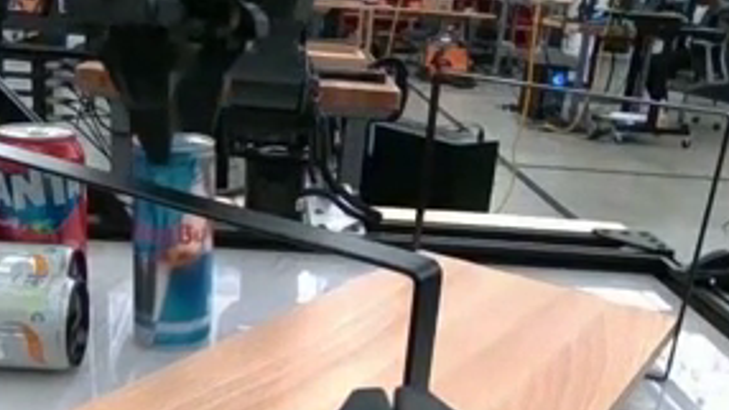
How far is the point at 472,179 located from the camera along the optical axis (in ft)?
10.75

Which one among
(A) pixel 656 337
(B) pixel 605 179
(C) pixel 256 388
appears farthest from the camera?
(B) pixel 605 179

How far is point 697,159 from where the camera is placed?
15.034ft

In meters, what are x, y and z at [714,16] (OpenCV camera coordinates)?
(1.824, -0.967, 4.561)

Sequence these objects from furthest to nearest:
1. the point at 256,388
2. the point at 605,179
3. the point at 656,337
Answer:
the point at 605,179 → the point at 656,337 → the point at 256,388

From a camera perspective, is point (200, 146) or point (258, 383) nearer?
point (258, 383)

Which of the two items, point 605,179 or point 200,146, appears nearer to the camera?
point 200,146

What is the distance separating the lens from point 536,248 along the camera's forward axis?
2.710ft

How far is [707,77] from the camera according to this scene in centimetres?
455.0

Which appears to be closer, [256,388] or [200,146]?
[256,388]

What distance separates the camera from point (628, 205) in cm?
349.2

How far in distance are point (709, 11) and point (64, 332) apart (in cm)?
466.6

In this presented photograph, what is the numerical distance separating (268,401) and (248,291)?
277 millimetres

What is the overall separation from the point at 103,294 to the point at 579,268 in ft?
1.50

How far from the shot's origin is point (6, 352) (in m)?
0.47

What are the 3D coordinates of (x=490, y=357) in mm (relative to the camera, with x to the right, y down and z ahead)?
(68, 84, 447)

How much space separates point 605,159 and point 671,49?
700mm

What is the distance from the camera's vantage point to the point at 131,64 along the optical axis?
1.528 feet

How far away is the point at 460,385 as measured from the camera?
41.1cm

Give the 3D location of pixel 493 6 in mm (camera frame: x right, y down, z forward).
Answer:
(640, -987, 4350)

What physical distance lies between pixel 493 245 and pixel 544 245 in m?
0.05

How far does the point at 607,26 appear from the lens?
454.8 cm
